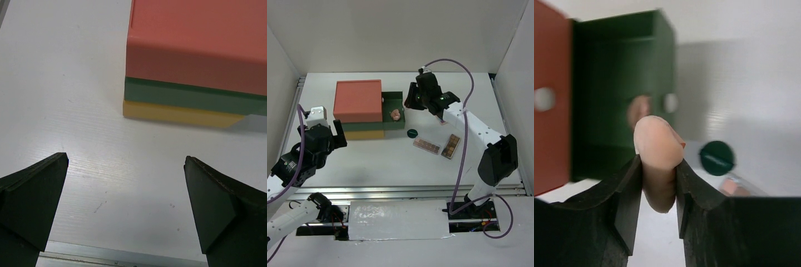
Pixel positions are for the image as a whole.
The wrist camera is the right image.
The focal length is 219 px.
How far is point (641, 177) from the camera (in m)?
0.134
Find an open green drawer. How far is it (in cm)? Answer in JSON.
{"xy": [623, 67], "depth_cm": 29.1}
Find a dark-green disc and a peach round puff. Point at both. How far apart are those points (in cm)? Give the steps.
Dark-green disc: at (717, 156), depth ≈ 32.2 cm
Peach round puff: at (657, 151), depth ≈ 13.1 cm
Difference in the image plane ≈ 8.3 cm
Depth difference = 32.2 - 13.1 = 19.1 cm
Distance = √(difference in the image plane² + depth difference²) = √(8.3² + 19.1²) = 20.8 cm
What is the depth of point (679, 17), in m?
0.342
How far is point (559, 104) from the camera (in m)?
0.229
